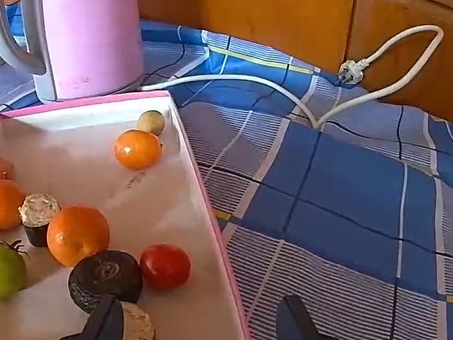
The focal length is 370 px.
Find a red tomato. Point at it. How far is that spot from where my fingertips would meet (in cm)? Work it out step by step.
Where the fingertips would meet: at (202, 306), depth ≈ 12.9 cm
Red tomato: at (166, 265), depth ≈ 20.8 cm
Ahead = object depth - fingertip depth = 20.8 - 12.9 = 7.9 cm
Right of the fingertips ≈ -2.0 cm
Down from the fingertips ≈ -0.1 cm
Straight-line distance = sqrt(ahead^2 + right^2 + down^2) = sqrt(7.9^2 + (-2.0)^2 + (-0.1)^2) = 8.1 cm
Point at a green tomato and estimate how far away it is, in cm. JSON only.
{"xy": [0, 271], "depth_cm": 19.3}
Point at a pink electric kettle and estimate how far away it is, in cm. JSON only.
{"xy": [69, 2], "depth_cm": 32.0}
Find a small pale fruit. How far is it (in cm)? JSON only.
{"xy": [150, 122], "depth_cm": 33.6}
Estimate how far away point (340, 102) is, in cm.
43.5
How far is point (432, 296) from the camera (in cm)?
22.7
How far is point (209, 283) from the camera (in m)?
0.220
